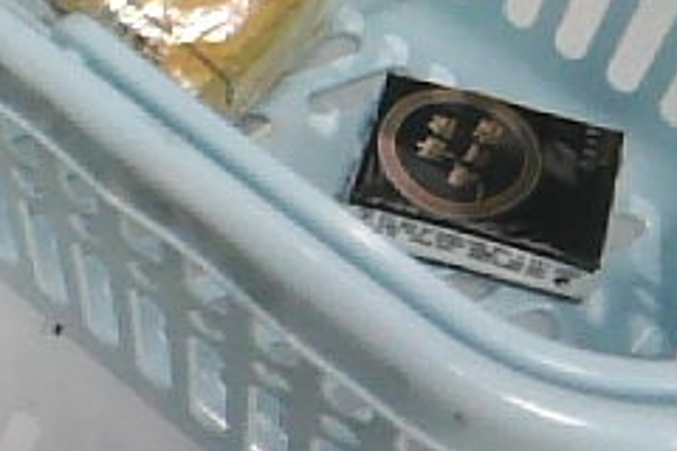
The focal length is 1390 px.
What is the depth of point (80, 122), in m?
0.232
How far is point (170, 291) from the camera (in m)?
0.315
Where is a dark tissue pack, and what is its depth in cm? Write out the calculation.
Location: (486, 184)
Edge pixels: (365, 153), (608, 218)
Span in the image = sqrt((608 - 365)^2 + (218 - 153)^2) = 252 px
Physical span: about 7.1 cm
Depth = focal length * physical span / span in the image = 1390 * 7.1 / 252 = 39.2 cm
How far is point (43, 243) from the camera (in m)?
0.369
